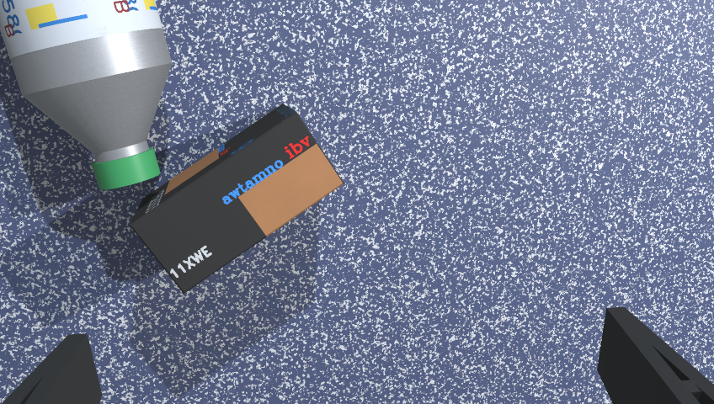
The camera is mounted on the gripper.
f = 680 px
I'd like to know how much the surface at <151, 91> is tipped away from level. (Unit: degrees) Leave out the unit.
63

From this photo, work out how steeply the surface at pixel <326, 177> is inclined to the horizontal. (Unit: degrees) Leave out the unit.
0

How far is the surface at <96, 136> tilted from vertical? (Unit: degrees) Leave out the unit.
52

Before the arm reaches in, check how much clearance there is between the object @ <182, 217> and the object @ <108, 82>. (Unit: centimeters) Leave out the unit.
0.9

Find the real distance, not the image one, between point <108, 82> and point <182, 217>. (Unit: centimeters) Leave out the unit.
6.8

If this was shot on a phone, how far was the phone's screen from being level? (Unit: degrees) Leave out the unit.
16

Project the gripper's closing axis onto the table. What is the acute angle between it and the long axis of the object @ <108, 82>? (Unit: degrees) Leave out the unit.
80

